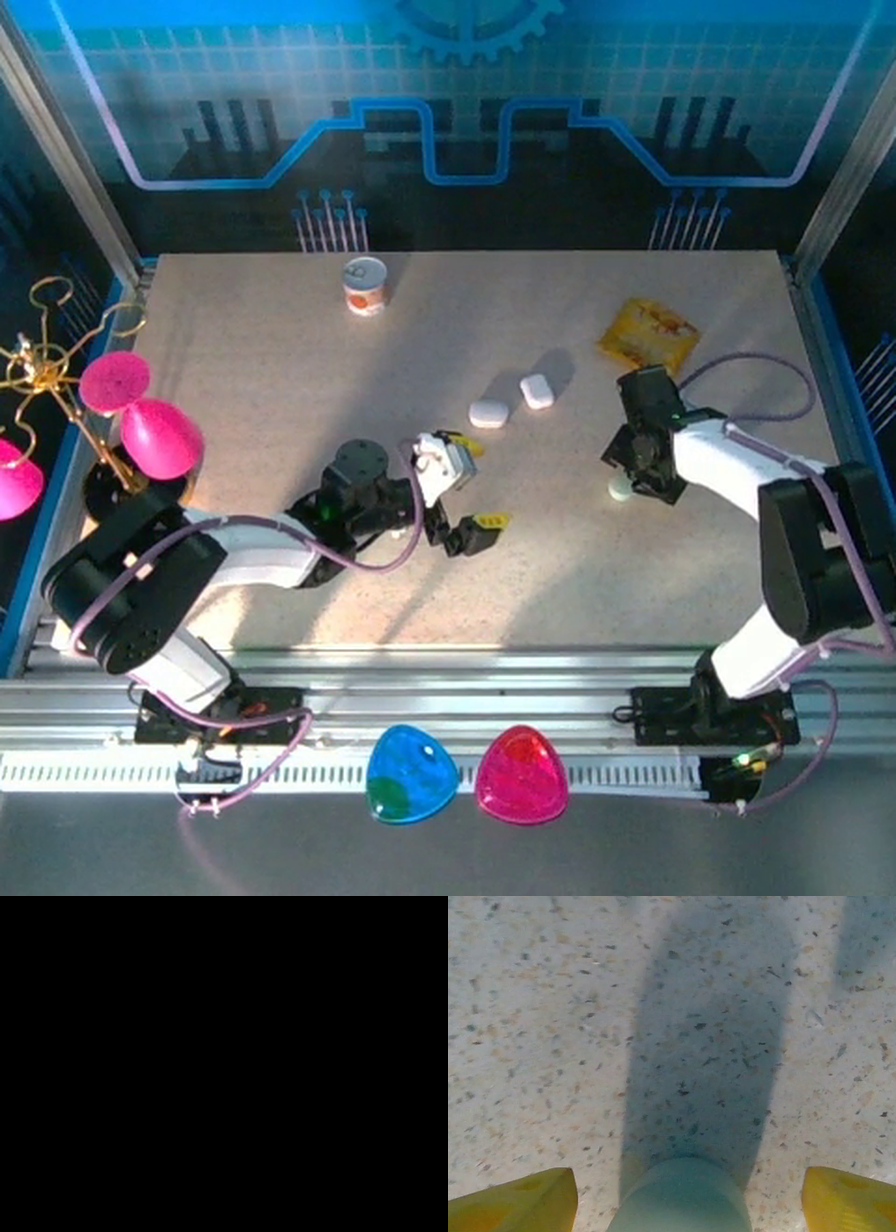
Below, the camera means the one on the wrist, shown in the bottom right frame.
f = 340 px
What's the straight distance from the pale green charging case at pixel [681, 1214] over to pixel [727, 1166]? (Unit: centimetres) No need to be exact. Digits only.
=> 3
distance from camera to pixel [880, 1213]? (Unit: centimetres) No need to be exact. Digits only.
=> 6
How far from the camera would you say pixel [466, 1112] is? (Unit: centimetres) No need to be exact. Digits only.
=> 13
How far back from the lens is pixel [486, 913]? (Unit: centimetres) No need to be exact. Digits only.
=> 12
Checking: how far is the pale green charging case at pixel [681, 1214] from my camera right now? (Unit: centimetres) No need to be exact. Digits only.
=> 9
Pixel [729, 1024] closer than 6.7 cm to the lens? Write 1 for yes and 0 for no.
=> 0
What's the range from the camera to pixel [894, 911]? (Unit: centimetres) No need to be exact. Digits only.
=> 10
